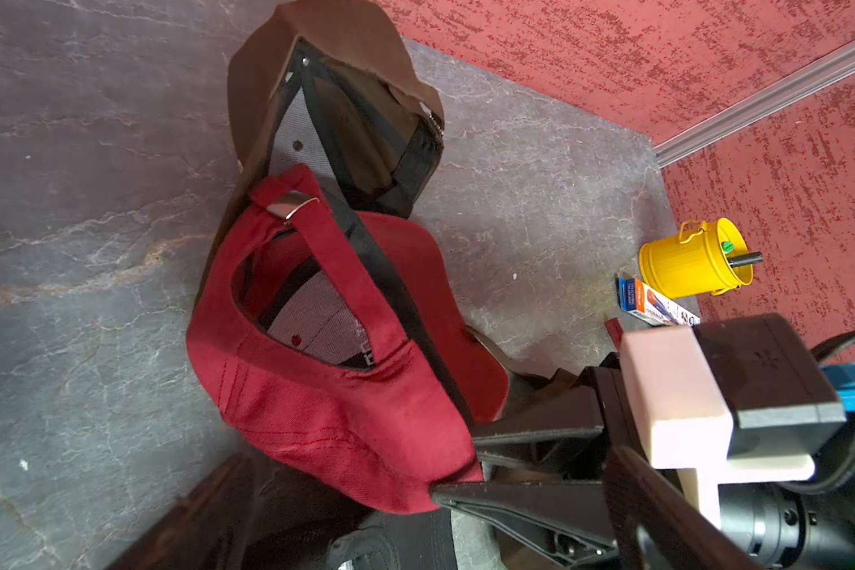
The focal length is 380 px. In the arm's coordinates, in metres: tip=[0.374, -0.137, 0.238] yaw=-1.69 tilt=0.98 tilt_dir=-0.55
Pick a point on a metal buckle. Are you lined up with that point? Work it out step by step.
Metal buckle: pixel (292, 200)
Where the gripper would land, going straight down: (307, 446)
Gap right in the picture ~ -0.026 m
Gap up in the picture ~ 0.106 m
Picture right, in the arm's axes = (cos(yaw), sin(yaw)) = (cos(-1.69), sin(-1.69)) = (-0.119, -0.993)
Picture up, in the arm's axes = (-sin(yaw), cos(yaw)) = (0.993, -0.119)
Move = gap right * picture right + gap up * picture up = -0.026 * (-0.119, -0.993) + 0.106 * (0.993, -0.119) = (0.108, 0.013) m
Target = tip + move = (0.374, -0.137) + (0.108, 0.013) = (0.482, -0.124) m
Length of the move = sqrt(0.108**2 + 0.013**2) = 0.109 m
Lined up (within 0.02 m)? 0.109 >= 0.02, so no
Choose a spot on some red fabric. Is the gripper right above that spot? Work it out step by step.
Red fabric: pixel (372, 429)
Where the gripper would land, going straight down: (307, 446)
Gap right in the picture ~ 0.017 m
Gap up in the picture ~ 0.008 m
Picture right, in the arm's axes = (cos(yaw), sin(yaw)) = (cos(-1.69), sin(-1.69)) = (-0.119, -0.993)
Picture up, in the arm's axes = (-sin(yaw), cos(yaw)) = (0.993, -0.119)
Move = gap right * picture right + gap up * picture up = 0.017 * (-0.119, -0.993) + 0.008 * (0.993, -0.119) = (0.006, -0.018) m
Target = tip + move = (0.374, -0.137) + (0.006, -0.018) = (0.380, -0.155) m
Length of the move = sqrt(0.006**2 + (-0.018)**2) = 0.019 m
Lined up (within 0.02 m)? 0.019 < 0.02, so yes
